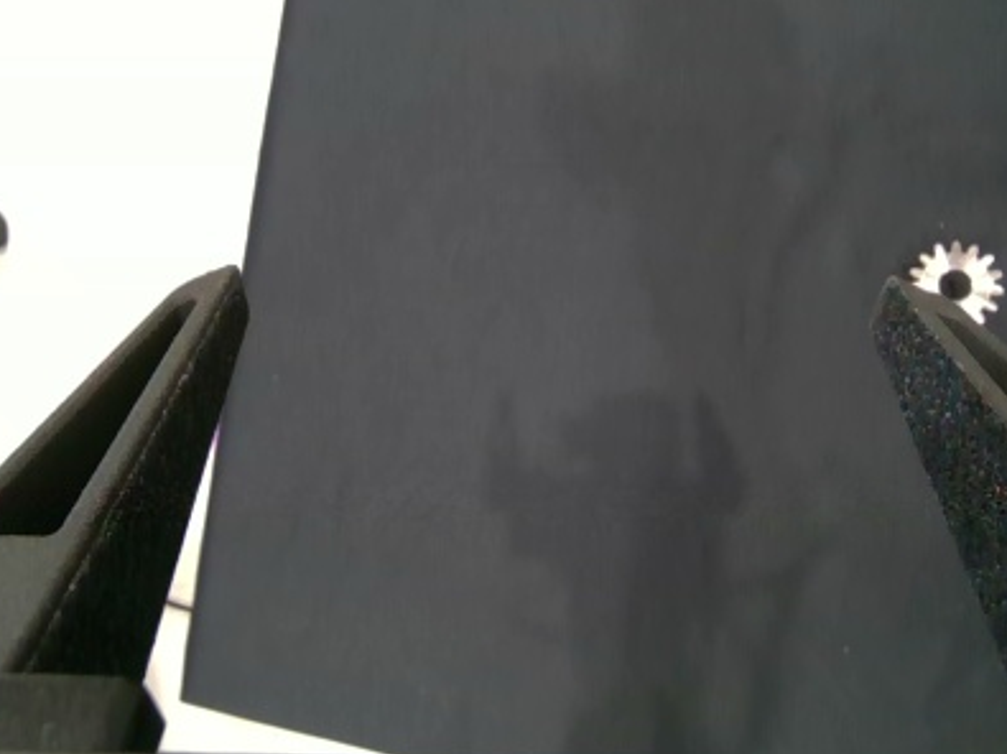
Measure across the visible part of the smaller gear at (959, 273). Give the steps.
Physical size ≈ 3.9 cm
Opposite edges: (925, 252), (997, 296)
Apparent size = √((997 - 925)² + (296 - 252)²) = 84 px
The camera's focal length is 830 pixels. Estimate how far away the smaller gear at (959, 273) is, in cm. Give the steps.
Distance from the camera = focal length · physical size / apparent size = 830 · 3.9 / 84 = 38.5 cm
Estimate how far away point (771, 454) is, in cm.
43.1
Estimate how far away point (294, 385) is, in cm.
48.1
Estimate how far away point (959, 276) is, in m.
0.401
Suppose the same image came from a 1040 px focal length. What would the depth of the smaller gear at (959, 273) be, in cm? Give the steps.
Distance from the camera = focal length · physical size / apparent size = 1040 · 3.9 / 84 = 48.3 cm
